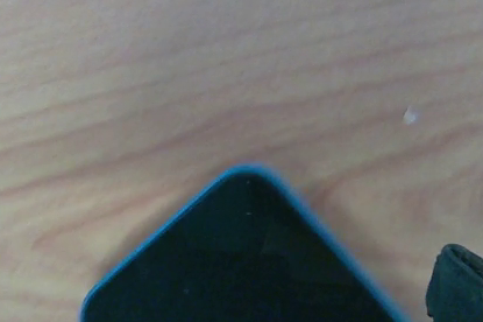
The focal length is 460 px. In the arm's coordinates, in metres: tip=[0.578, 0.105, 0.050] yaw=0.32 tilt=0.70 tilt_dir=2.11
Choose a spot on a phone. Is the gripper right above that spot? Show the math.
Phone: at (243, 292)
Spot straight below the gripper: (231, 241)
Error right in the picture ≈ 0.002 m
Error up in the picture ≈ -0.013 m
Picture right, in the arm's axes = (cos(yaw), sin(yaw)) = (cos(0.32), sin(0.32)) = (0.949, 0.315)
Picture up, in the arm's axes = (-sin(yaw), cos(yaw)) = (-0.315, 0.949)
Move = error right * picture right + error up * picture up = 0.002 * (0.949, 0.315) + (-0.013) * (-0.315, 0.949) = (0.006, -0.012) m
Goal = tip + move = (0.578, 0.105) + (0.006, -0.012) = (0.584, 0.093) m
Length of the move = sqrt(0.006^2 + (-0.012)^2) = 0.013 m
Lined up (within 0.02 m)? 0.013 < 0.02, so yes
